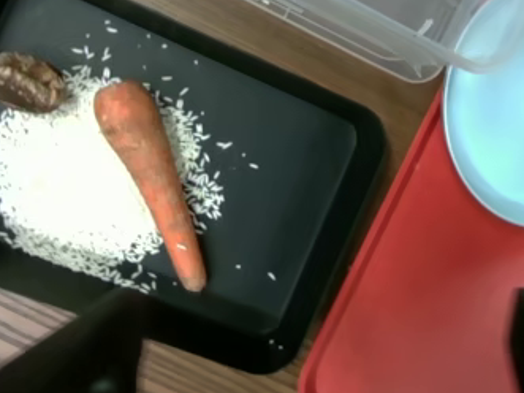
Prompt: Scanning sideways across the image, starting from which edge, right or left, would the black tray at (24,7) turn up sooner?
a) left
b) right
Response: a

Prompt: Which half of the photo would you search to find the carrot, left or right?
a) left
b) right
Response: a

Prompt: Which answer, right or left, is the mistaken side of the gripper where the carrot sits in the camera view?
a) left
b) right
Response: b

